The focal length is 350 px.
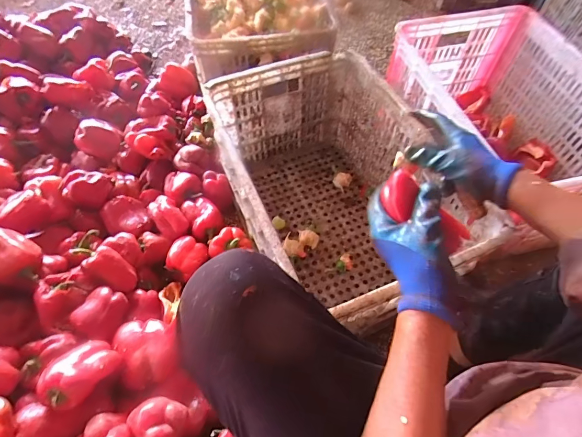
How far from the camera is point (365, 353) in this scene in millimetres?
343

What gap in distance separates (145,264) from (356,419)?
1.824ft

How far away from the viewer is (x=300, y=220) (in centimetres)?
83.8

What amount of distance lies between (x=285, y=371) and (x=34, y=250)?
0.54 m

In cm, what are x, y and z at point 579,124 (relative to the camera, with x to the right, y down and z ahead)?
(63.4, -20.6, 76.0)

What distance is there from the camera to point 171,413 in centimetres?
48.5

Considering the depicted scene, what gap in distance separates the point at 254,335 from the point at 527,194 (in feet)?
1.14

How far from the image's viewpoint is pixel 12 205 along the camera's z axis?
2.176ft

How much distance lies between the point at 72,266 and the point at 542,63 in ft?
3.71

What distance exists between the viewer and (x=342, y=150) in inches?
37.34

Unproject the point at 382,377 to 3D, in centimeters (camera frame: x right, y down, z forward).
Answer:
(8.2, 14.2, 31.0)

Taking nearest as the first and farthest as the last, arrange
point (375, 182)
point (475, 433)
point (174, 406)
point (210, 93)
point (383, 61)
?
point (475, 433)
point (174, 406)
point (210, 93)
point (375, 182)
point (383, 61)

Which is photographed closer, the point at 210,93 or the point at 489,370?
the point at 489,370

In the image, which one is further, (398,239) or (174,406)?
(174,406)

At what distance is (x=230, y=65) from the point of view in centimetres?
82.1

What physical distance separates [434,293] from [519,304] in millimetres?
350

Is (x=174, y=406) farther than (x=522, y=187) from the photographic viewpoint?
Yes

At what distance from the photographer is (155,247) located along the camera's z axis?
727mm

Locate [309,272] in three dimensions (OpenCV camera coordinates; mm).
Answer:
(40, 118, 763)

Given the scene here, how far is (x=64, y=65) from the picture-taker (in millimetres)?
1011

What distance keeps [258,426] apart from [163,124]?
0.79 metres

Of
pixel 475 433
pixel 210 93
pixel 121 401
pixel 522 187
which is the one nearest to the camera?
pixel 475 433

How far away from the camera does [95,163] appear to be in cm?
84.5
